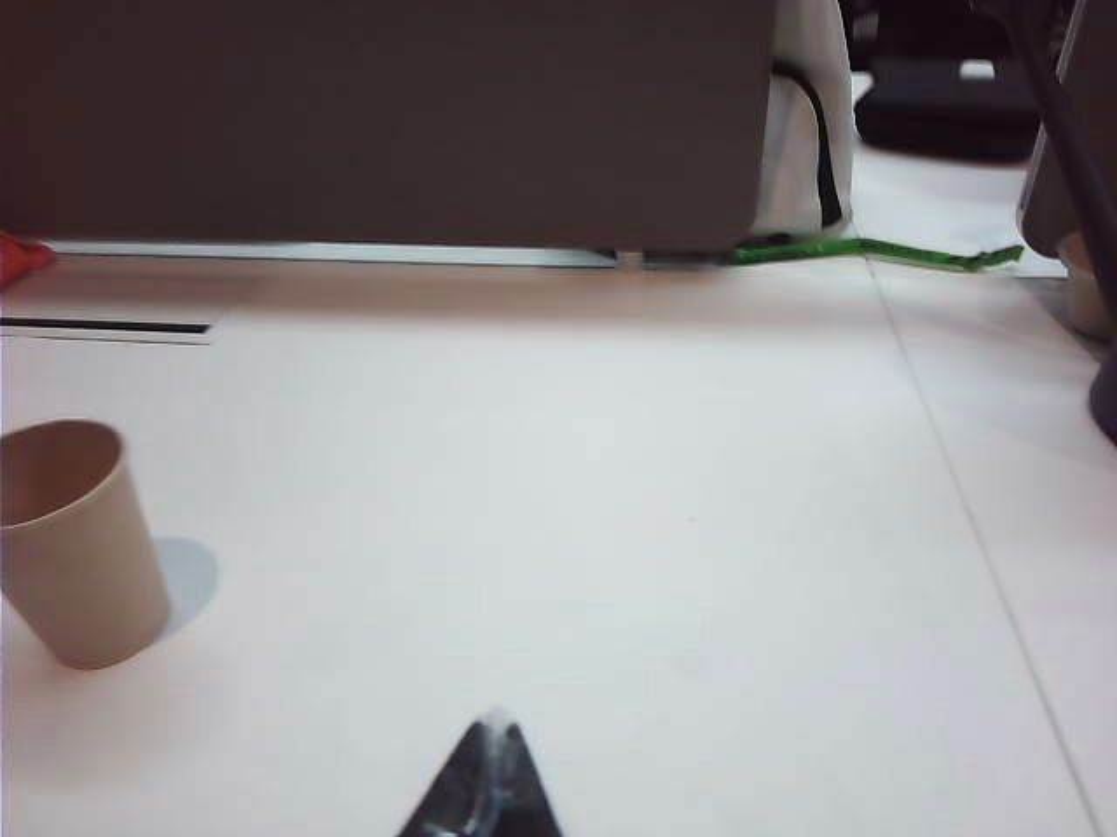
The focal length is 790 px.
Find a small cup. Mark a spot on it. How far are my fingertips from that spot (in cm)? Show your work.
Where the fingertips would meet: at (494, 724), depth ≈ 9.6 cm
Small cup: at (79, 567), depth ≈ 32.7 cm
Forward = object depth - fingertip depth = 32.7 - 9.6 = 23.1 cm
Right of the fingertips ≈ -19.2 cm
Down from the fingertips ≈ 2.5 cm
Straight-line distance = √(forward² + right² + down²) = √(23.1² + (-19.2)² + 2.5²) = 30.1 cm
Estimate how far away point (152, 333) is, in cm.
62.3
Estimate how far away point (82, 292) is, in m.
0.689
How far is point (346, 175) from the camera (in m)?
0.659
